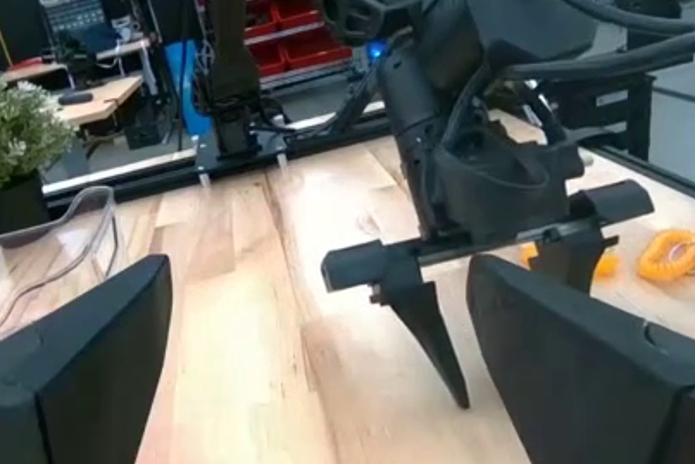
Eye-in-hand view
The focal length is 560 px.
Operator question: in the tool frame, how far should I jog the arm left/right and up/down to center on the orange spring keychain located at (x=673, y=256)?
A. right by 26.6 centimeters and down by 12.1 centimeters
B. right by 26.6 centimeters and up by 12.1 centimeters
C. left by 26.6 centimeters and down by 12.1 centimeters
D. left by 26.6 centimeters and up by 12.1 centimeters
A
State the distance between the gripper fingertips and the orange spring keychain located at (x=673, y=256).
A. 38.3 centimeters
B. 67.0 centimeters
A
